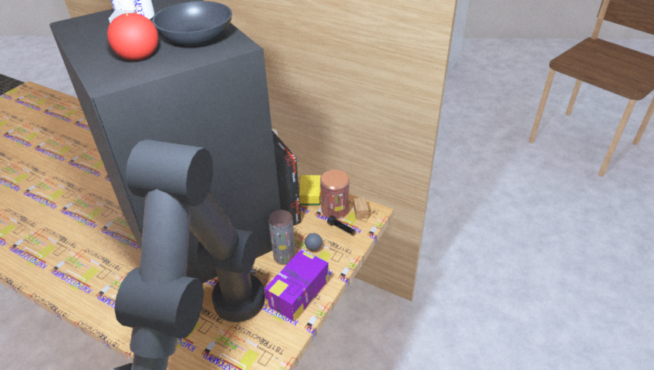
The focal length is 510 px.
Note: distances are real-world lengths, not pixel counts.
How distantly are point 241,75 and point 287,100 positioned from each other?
2.459 ft

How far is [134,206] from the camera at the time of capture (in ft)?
3.126

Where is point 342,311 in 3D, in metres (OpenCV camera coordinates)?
(0.060, 0.477, 1.944)

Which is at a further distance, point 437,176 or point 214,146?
point 437,176

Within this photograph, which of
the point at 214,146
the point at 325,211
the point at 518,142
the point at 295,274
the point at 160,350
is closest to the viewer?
the point at 160,350

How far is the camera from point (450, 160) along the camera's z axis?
2619mm

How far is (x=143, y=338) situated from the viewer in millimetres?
715

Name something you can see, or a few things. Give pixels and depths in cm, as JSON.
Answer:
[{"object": "box", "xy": [297, 284], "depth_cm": 108.8}, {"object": "ball", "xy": [313, 241], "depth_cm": 121.3}, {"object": "sponge", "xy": [309, 190], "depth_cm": 135.2}, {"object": "can", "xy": [281, 236], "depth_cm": 114.3}]

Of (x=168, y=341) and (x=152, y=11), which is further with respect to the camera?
(x=152, y=11)

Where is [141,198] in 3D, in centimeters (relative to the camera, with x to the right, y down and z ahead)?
(-34.4, 2.5, 95.2)

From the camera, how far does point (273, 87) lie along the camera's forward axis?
1.665 metres

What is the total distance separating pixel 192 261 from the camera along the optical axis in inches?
43.92

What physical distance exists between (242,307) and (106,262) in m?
0.387

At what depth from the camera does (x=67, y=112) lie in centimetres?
172.8

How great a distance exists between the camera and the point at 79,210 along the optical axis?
136.6 cm

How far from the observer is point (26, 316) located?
1.952m

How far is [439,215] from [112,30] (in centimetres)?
175.4

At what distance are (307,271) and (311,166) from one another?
2.397ft
